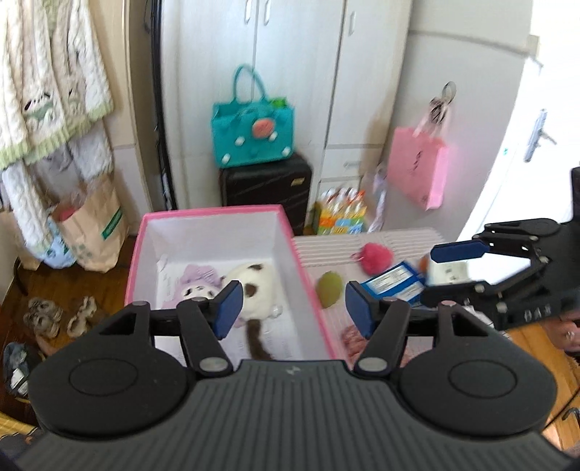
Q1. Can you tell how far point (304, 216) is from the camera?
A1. Somewhere near 118.7 centimetres.

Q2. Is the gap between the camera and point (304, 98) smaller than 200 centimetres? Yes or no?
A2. Yes

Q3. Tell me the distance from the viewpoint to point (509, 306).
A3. Roughly 12.2 centimetres from the viewpoint.

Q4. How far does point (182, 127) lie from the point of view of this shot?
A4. Somewhere near 98.0 centimetres.

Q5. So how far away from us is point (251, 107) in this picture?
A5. It's about 89.7 centimetres away.

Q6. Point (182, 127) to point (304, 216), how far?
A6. Around 64.3 centimetres, point to point.

